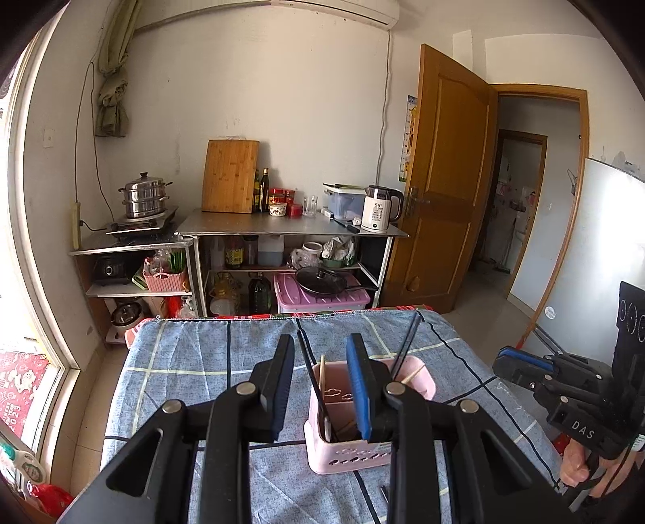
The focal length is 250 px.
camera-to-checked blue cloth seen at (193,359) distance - 0.416 m
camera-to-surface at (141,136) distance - 1.026 m
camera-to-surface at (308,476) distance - 0.256 m
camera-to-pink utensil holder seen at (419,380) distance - 0.290 m
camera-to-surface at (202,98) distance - 1.058 m
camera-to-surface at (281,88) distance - 1.163 m
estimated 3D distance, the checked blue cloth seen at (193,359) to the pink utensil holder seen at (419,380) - 0.395 m
